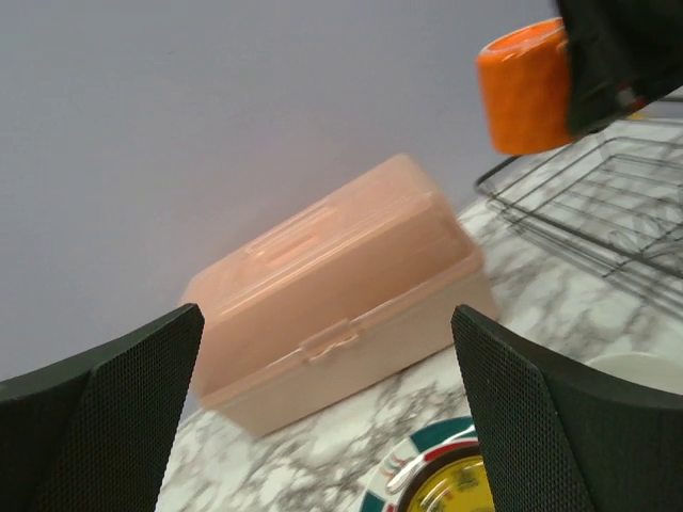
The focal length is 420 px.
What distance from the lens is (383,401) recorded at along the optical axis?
21.61 inches

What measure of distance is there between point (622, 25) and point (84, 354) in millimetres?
295

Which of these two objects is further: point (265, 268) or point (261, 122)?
point (261, 122)

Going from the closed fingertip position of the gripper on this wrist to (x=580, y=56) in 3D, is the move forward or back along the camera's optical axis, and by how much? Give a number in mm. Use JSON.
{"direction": "forward", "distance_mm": 128}

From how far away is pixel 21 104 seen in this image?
0.561m

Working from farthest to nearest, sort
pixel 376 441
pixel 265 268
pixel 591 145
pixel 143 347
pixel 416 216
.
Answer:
pixel 591 145 > pixel 265 268 > pixel 376 441 > pixel 416 216 > pixel 143 347

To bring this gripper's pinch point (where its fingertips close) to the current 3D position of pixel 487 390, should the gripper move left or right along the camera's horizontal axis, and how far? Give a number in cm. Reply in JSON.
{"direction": "right", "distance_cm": 4.6}

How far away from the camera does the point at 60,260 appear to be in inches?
24.91

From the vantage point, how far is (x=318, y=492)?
1.619ft

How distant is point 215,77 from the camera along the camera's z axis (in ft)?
2.039

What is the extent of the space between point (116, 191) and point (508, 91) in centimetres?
56.2

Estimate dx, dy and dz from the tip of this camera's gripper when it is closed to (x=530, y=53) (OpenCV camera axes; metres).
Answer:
(0.145, -0.173, 0.159)

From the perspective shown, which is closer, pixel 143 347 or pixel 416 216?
pixel 143 347

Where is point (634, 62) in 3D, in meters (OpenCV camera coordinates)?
(0.162, -0.111, 0.231)

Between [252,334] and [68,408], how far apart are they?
0.448 m

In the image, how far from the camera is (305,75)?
66.0 cm

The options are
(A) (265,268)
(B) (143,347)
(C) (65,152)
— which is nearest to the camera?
(B) (143,347)

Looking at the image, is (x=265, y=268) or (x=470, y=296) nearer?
(x=470, y=296)

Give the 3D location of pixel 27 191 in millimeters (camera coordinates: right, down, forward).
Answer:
(-455, -100, 592)

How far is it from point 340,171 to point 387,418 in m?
0.413

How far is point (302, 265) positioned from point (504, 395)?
0.405 meters

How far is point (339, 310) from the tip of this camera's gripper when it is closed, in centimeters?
36.1

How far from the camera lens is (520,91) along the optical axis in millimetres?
327

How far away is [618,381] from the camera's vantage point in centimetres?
8.1

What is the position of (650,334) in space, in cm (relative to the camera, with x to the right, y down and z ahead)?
(31.7, 7.6, 42.7)

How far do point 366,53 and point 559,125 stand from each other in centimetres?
43.8

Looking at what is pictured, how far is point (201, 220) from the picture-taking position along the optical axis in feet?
2.233
